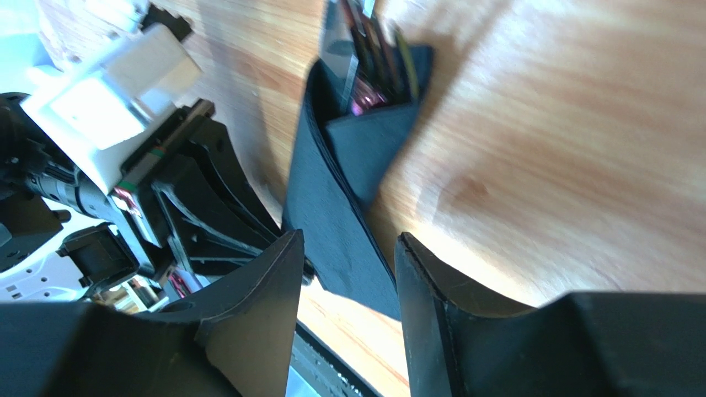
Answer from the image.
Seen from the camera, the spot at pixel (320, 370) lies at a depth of 405 mm.
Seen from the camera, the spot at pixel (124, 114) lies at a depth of 135 mm.
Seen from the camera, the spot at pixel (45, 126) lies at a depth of 146 mm.
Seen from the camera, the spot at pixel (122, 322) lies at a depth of 40 mm.
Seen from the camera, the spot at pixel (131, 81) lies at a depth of 130 mm.
